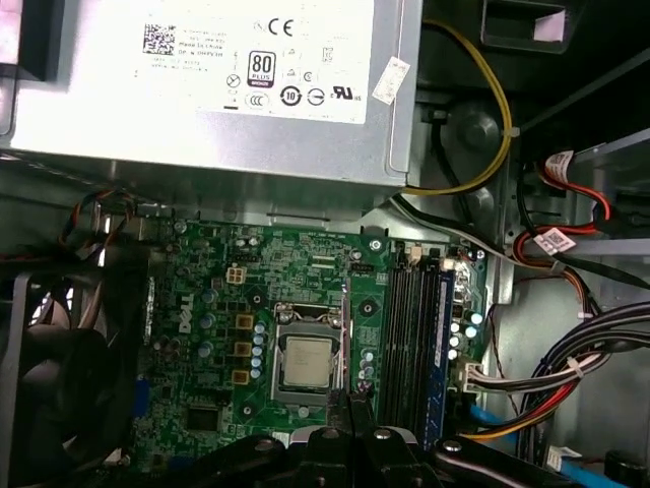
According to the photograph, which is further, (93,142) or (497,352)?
(497,352)

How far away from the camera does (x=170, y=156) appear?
130mm

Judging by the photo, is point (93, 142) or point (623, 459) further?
point (623, 459)

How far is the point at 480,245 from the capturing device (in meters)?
0.267

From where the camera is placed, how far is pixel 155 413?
268mm

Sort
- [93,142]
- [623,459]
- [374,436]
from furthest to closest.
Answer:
[623,459], [93,142], [374,436]

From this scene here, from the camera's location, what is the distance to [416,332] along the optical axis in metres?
0.268

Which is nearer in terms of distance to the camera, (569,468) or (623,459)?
(569,468)

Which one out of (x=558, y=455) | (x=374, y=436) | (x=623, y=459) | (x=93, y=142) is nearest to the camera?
(x=374, y=436)

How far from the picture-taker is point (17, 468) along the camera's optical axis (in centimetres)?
13.0

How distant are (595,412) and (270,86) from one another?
12.99 inches

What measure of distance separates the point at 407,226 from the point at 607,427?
217 mm

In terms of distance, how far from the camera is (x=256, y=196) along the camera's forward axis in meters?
0.201

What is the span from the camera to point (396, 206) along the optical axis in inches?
10.56

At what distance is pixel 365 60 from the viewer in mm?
132

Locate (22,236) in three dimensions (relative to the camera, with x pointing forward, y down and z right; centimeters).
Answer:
(16.7, -0.5, -12.6)

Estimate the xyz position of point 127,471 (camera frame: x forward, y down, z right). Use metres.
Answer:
(0.259, 0.144, -0.128)

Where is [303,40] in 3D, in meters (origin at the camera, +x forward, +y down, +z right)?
(0.132, -0.069, -0.007)

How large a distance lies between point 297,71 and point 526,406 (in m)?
0.222

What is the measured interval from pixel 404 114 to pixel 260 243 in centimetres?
16.1

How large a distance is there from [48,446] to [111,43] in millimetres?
146

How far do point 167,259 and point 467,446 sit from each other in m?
0.223

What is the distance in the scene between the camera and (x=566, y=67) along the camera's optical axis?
0.231 m
